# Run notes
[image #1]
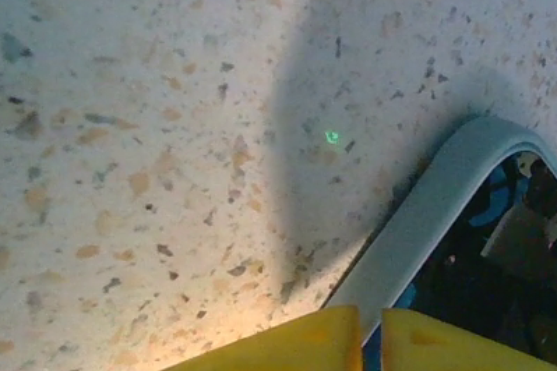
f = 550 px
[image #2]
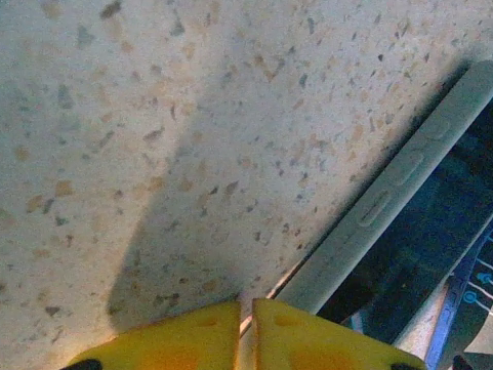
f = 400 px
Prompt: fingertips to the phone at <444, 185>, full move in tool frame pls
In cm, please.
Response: right by 6.0 cm, up by 1.6 cm, forward by 3.8 cm

